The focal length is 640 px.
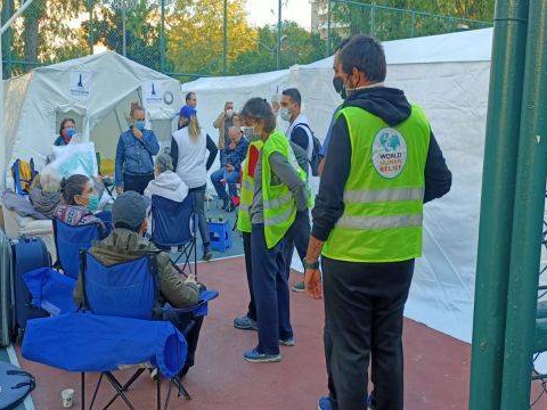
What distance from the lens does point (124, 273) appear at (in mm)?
3378

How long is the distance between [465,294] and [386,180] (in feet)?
8.76

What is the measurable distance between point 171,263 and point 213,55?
90.2 feet

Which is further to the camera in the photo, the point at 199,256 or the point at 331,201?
the point at 199,256

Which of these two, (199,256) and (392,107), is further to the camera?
(199,256)

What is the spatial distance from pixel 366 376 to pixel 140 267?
4.27 feet

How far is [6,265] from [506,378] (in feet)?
13.2

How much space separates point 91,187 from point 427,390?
294cm

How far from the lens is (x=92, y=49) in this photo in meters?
15.7

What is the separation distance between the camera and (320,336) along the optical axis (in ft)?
16.7

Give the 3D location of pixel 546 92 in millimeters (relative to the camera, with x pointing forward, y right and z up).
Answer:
(1301, 555, 228)

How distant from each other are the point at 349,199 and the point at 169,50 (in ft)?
83.9

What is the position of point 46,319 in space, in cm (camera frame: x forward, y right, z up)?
(312, -112, -56)

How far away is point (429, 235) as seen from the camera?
5.51 metres

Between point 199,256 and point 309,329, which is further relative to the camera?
point 199,256

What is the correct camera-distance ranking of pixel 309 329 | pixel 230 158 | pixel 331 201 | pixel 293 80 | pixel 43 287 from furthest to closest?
pixel 230 158, pixel 293 80, pixel 309 329, pixel 43 287, pixel 331 201

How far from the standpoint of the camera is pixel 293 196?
14.2 feet

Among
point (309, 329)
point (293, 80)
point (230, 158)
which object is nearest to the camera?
point (309, 329)

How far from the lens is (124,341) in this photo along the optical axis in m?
3.08

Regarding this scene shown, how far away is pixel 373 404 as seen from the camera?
3.56 metres

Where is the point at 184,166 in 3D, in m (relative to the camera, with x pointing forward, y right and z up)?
(7.27, -1.02, 0.44)

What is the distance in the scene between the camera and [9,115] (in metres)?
11.6

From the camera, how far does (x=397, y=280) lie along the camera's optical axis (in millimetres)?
2993
